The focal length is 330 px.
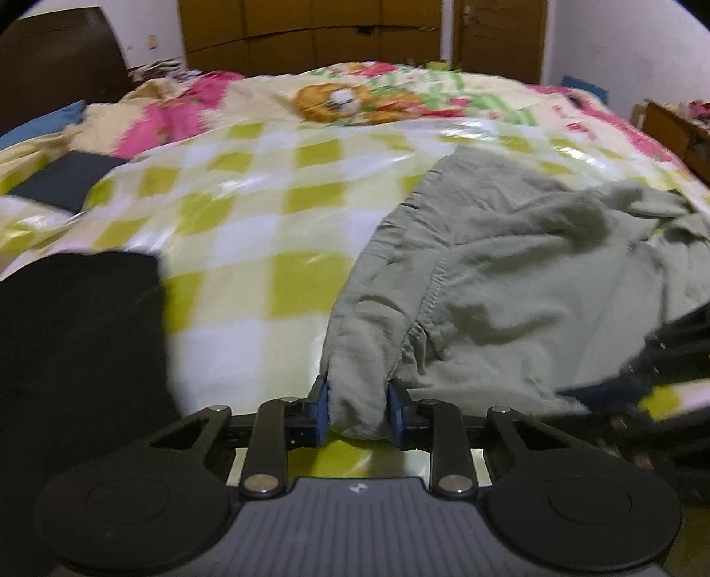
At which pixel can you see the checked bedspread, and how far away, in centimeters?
[248,213], 28.5 centimeters

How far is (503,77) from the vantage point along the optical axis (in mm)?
2203

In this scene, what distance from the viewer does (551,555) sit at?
3.4 centimetres

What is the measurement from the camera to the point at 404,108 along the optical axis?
21.39 inches

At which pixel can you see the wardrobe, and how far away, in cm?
(310, 26), 150.5 cm

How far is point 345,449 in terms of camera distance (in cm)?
14.8

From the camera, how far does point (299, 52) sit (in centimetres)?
163.0

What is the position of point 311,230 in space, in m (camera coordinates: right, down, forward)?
(-0.038, -0.061, 0.266)

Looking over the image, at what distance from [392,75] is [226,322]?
922 mm

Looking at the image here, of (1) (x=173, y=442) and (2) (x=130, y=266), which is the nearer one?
(1) (x=173, y=442)

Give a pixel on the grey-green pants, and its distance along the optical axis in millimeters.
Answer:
(488,275), 188 millimeters

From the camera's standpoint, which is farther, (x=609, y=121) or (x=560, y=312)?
(x=609, y=121)

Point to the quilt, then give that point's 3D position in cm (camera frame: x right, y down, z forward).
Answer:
[573,120], at (52.4, -44.9, 58.9)

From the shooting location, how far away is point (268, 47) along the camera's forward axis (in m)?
1.574

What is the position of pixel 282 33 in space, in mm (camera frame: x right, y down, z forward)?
(-471, -1696, 1516)

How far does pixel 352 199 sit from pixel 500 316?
0.185m

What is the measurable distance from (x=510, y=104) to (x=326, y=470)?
34.69 inches

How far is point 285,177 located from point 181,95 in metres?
0.892

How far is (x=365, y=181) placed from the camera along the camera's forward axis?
31.8 cm

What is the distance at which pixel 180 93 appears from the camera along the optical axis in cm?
81.5

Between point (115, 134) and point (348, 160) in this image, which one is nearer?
point (348, 160)
